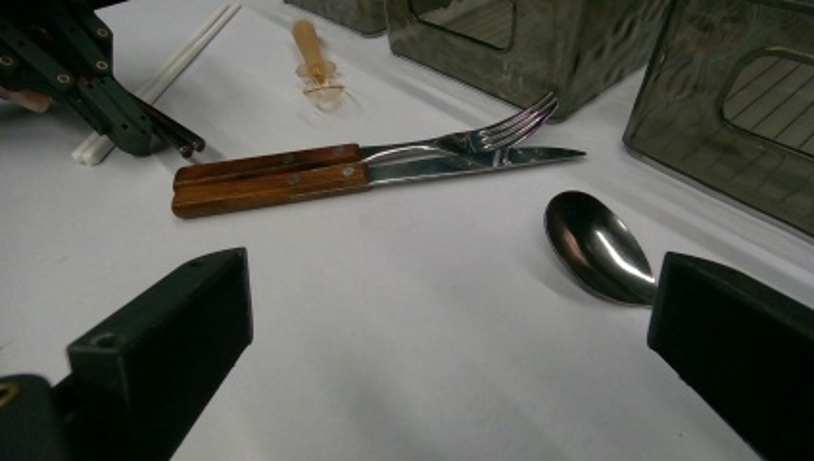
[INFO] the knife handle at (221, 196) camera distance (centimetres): 20.5
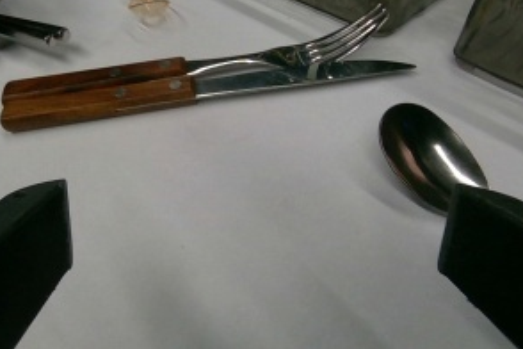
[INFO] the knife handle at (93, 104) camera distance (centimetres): 19.0
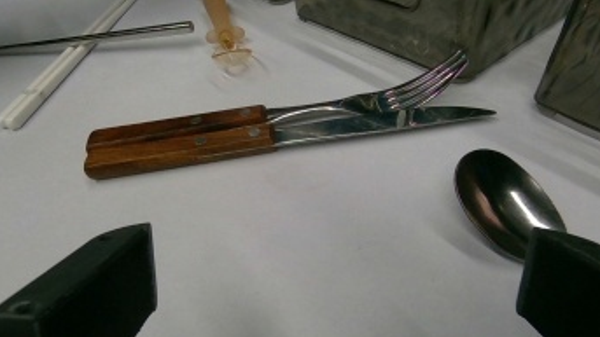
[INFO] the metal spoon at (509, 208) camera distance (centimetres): 13.3
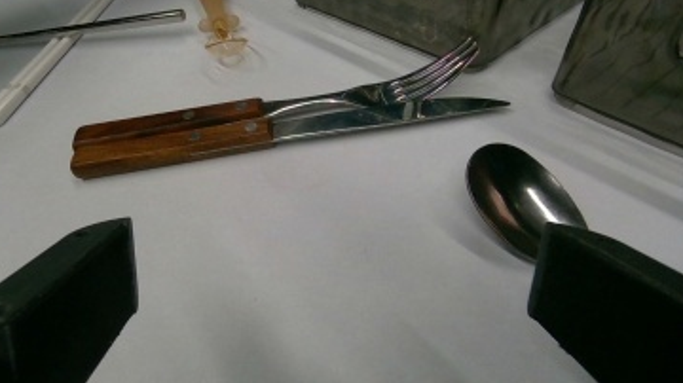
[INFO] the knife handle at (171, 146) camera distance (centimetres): 19.4
